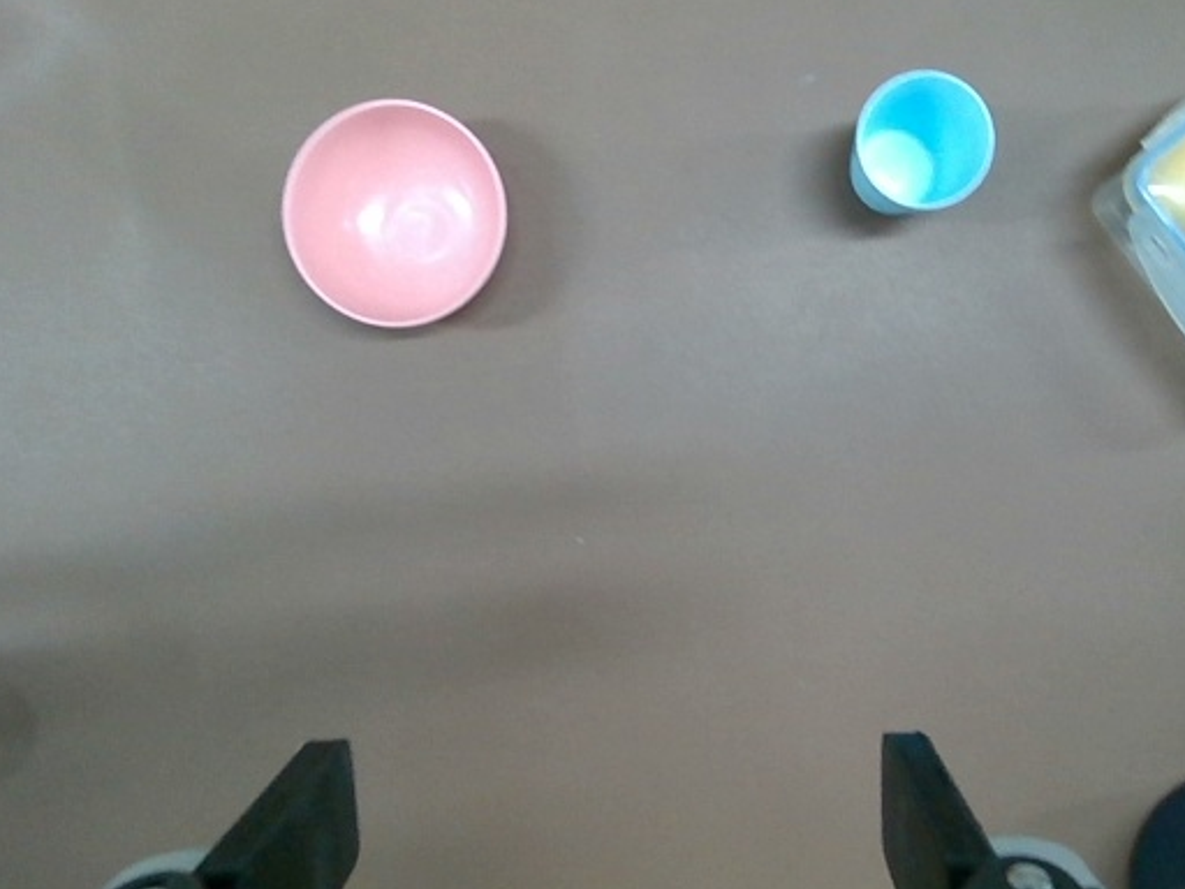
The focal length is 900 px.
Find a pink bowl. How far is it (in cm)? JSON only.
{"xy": [394, 197], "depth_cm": 57.1}
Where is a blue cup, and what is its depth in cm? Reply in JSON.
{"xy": [924, 128], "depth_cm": 55.8}
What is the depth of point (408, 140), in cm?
55.6
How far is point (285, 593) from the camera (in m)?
0.602
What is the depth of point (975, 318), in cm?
58.3
